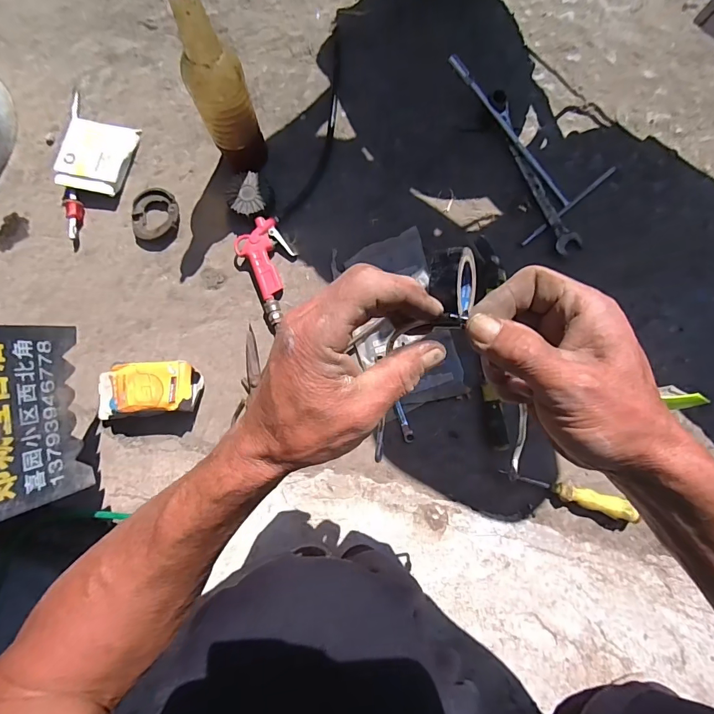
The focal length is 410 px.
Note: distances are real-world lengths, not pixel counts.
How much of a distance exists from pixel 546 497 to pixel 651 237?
1.368 feet

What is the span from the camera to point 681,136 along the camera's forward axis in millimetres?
645

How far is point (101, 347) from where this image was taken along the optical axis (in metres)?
0.659

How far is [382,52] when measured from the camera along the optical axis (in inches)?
26.61

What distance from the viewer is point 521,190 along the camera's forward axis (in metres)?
0.643

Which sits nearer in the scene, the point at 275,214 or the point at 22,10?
the point at 275,214

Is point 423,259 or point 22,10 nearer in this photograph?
point 423,259

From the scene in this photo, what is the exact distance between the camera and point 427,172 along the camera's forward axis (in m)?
0.660

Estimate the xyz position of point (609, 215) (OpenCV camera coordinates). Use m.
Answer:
(0.387, -0.218, 0.626)

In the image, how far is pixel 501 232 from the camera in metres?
0.637

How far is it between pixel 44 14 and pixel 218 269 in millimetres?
630

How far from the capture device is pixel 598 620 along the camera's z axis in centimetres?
53.5

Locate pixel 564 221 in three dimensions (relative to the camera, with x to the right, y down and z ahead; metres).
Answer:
(0.321, -0.210, 0.631)

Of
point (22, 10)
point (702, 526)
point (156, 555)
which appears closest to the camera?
point (702, 526)

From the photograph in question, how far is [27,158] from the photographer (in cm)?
72.6

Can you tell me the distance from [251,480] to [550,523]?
517 mm

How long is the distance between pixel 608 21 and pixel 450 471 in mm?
771

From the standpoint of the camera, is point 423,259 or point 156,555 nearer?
point 156,555

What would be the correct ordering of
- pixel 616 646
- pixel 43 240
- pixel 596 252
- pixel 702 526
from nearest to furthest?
pixel 702 526 < pixel 616 646 < pixel 596 252 < pixel 43 240

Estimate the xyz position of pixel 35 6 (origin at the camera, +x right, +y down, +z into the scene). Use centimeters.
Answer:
(-61.0, -66.4, 77.4)

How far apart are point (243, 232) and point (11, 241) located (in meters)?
0.419

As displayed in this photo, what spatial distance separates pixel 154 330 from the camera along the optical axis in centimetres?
66.2

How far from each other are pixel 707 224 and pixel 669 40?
0.314m
